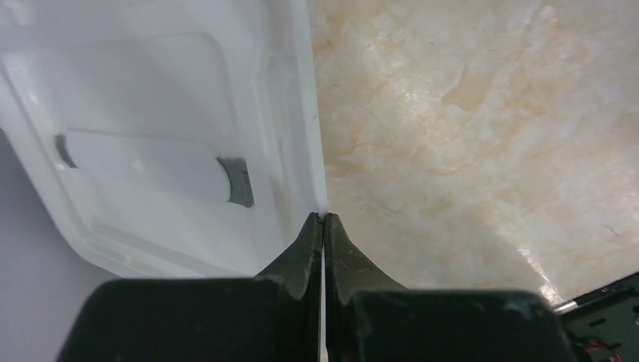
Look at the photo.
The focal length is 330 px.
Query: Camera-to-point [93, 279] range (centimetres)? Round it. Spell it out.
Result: thirty-one centimetres
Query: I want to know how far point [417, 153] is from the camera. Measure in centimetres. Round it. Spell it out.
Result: twenty-six centimetres
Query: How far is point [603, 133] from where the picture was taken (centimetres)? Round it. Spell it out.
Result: twenty-five centimetres
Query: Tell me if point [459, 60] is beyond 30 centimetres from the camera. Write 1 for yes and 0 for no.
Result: 0
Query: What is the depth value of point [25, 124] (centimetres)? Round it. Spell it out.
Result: twenty-six centimetres
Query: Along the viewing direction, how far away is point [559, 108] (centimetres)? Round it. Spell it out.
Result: twenty-four centimetres
